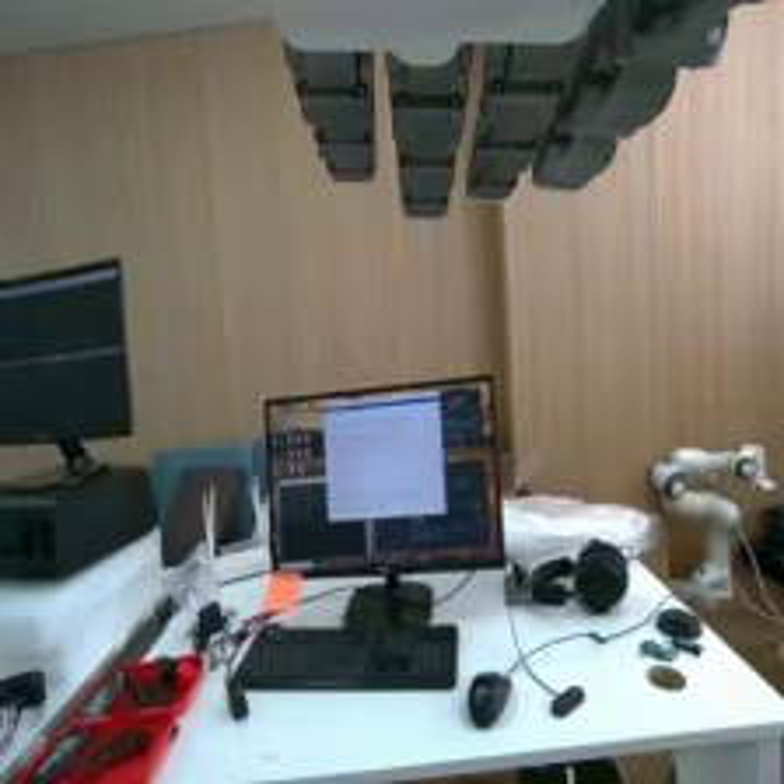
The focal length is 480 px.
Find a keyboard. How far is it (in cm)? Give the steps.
Location: (278, 656)
Opposite edges: (243, 658), (456, 658)
Size in the image = 456 − 243 = 213 px
Actual size ≈ 44.0 cm
Distance from the camera = focal length × actual size / size in the image = 480 × 44.0 / 213 = 99.2 cm
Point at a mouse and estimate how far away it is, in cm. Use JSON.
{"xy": [488, 694], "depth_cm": 79.0}
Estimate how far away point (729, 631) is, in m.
2.28
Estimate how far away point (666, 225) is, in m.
2.63
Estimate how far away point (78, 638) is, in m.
1.03
